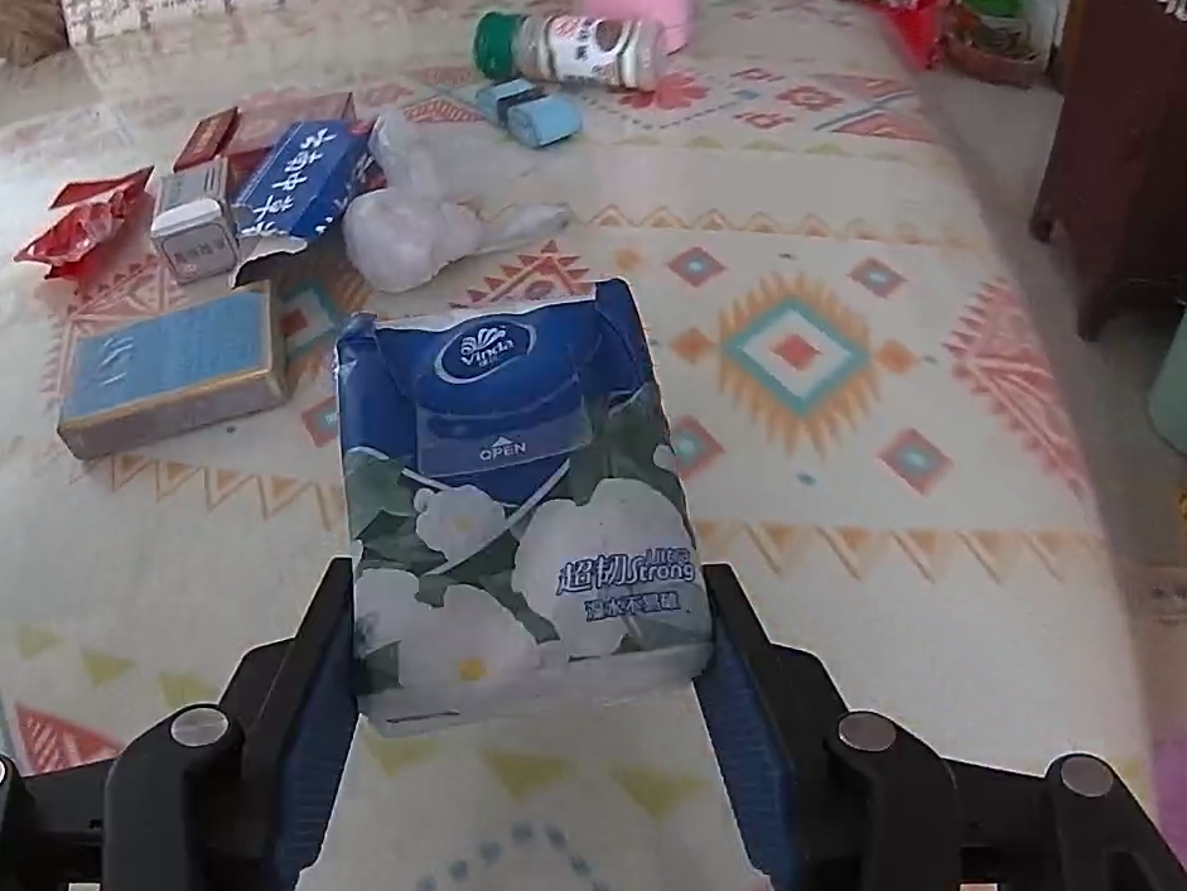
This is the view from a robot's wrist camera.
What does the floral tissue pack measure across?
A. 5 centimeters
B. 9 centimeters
A. 5 centimeters
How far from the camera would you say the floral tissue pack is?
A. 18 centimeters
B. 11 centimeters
B. 11 centimeters
